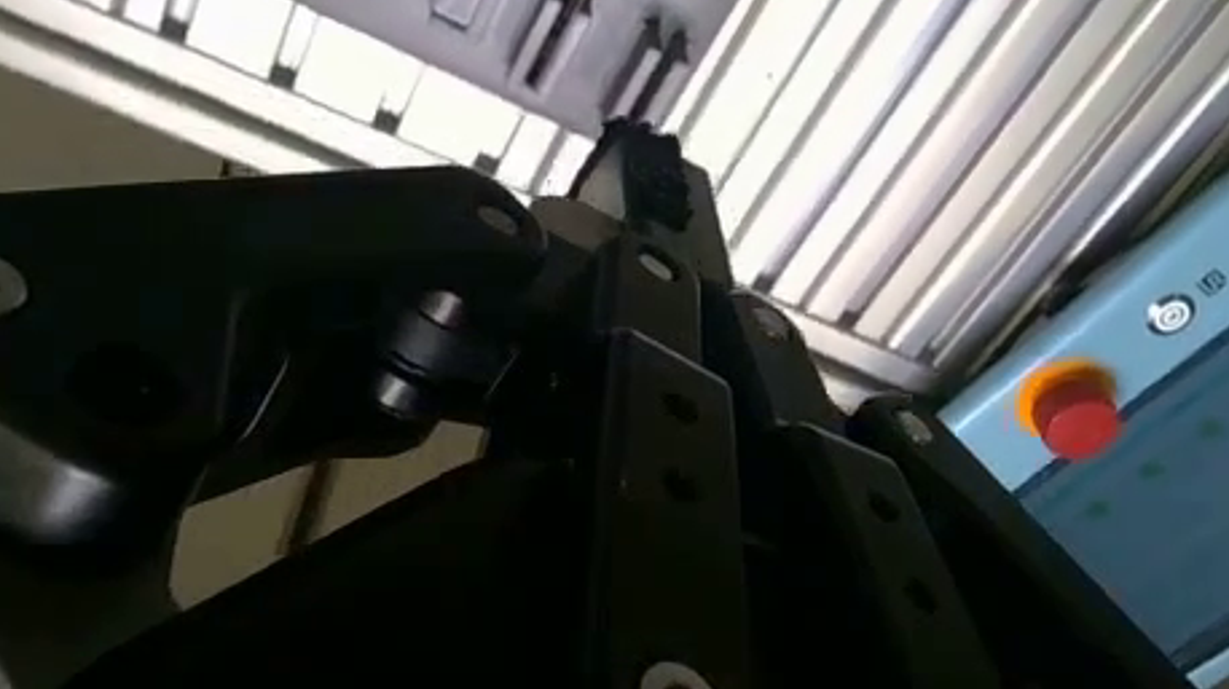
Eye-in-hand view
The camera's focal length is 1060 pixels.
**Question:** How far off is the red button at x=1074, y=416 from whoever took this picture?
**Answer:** 38.0 centimeters

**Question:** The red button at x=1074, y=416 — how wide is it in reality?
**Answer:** 2.7 centimeters

